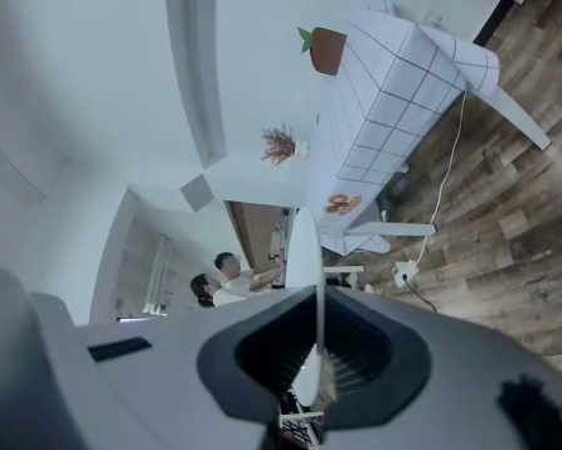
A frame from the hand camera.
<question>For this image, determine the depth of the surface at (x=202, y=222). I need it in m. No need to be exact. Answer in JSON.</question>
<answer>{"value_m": 2.62}</answer>
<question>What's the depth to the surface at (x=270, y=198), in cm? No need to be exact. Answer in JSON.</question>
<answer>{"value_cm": 167}</answer>
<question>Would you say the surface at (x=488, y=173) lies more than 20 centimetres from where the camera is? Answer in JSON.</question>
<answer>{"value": true}</answer>
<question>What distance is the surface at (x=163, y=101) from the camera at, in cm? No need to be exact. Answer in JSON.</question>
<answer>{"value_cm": 85}</answer>
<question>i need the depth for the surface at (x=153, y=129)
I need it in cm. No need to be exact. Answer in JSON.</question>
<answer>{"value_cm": 104}</answer>
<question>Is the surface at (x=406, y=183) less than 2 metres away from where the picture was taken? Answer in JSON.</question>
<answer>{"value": true}</answer>
